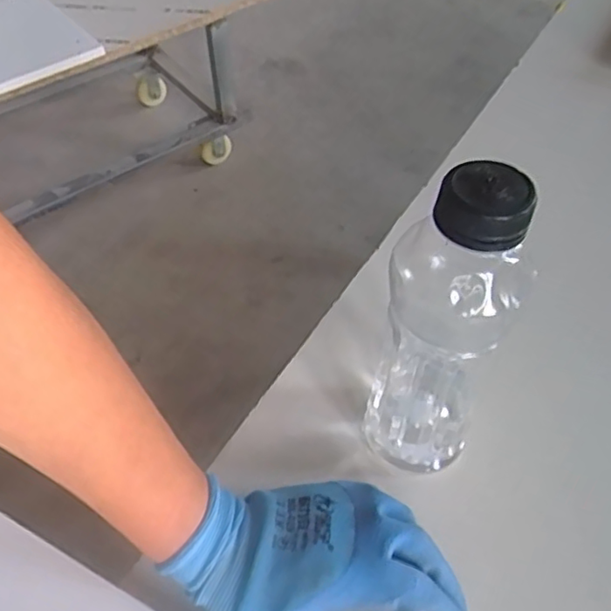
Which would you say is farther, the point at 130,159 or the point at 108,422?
the point at 130,159

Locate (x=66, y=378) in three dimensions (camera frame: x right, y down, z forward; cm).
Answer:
(-11.0, 3.4, 28.1)

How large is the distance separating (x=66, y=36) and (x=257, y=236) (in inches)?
24.87

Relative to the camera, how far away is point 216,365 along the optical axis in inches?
54.94

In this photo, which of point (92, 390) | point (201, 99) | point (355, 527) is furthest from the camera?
point (201, 99)

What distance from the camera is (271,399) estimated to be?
1.452ft

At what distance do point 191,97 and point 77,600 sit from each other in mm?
1740

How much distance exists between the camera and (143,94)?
1999 mm

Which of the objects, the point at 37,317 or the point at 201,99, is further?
the point at 201,99

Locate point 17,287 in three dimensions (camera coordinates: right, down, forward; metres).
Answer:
(-0.125, -0.008, 0.264)

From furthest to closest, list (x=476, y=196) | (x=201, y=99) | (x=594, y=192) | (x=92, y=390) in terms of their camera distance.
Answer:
(x=201, y=99), (x=594, y=192), (x=92, y=390), (x=476, y=196)

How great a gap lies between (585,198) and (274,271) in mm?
775

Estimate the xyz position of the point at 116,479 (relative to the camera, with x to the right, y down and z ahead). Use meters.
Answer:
(-0.094, 0.087, 0.303)

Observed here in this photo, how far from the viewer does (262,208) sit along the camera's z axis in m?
1.709

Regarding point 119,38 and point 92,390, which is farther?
point 119,38

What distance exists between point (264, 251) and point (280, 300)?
0.538ft

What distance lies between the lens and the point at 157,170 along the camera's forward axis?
1690 millimetres

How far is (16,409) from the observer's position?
27.7 cm

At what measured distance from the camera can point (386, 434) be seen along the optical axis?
0.396 meters

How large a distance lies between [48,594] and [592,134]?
853 mm

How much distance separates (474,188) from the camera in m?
0.249

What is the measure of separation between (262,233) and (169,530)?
1.340m

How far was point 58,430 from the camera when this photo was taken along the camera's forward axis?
286 mm
